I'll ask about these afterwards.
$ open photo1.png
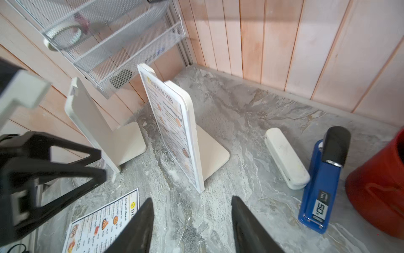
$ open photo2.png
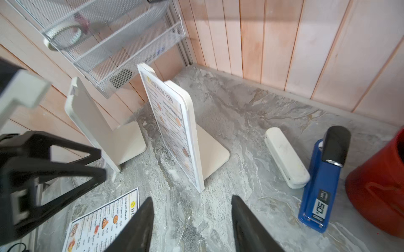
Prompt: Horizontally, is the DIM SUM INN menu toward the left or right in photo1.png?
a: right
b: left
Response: b

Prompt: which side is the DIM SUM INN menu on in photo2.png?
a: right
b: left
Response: b

